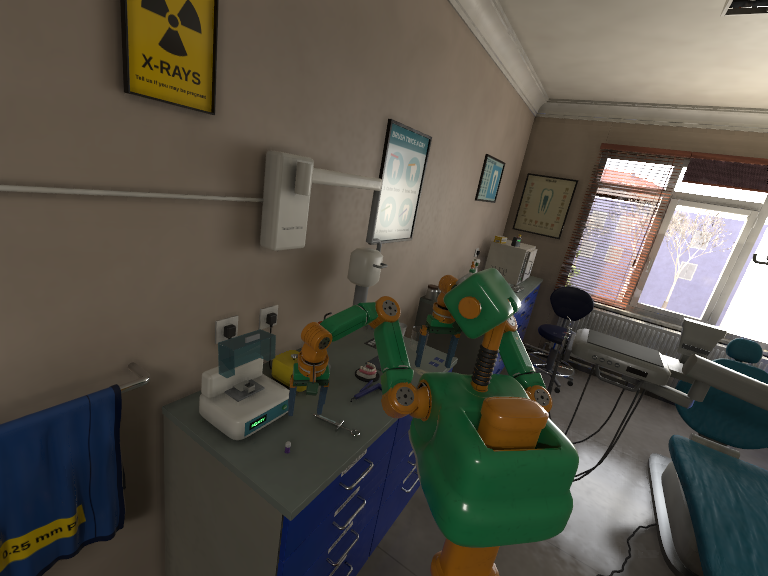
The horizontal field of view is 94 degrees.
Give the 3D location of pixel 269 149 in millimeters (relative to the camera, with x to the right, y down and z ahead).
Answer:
(-370, -448, 1164)

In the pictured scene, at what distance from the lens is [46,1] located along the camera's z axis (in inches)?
26.13

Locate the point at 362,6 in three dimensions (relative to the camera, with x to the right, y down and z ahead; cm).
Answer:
(-7.9, -103.1, 131.8)

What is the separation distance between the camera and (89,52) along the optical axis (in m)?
0.73

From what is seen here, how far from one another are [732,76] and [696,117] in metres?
0.85

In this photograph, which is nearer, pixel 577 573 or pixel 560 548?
pixel 577 573

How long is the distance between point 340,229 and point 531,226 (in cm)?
305.7

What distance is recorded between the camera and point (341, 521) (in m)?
1.16

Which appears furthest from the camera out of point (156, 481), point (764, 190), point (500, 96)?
point (764, 190)

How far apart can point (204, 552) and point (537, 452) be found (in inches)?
43.24

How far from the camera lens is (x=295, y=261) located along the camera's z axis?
1420 mm

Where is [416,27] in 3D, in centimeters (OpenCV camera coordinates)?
(14.7, -117.8, 162.8)

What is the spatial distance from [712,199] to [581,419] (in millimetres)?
2298

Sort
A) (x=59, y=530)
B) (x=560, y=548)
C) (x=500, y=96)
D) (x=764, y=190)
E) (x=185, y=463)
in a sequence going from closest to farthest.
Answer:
(x=59, y=530)
(x=185, y=463)
(x=560, y=548)
(x=500, y=96)
(x=764, y=190)

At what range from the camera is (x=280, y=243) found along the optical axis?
1.22m

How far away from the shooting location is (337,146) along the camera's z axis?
1.43 metres

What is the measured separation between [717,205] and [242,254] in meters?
4.03

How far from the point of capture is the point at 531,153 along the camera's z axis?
389.5 centimetres

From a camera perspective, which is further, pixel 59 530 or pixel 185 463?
pixel 185 463

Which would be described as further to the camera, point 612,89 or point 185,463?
point 612,89

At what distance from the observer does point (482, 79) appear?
2.40 m

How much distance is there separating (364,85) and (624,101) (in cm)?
307.1

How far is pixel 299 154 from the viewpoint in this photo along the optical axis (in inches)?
50.22
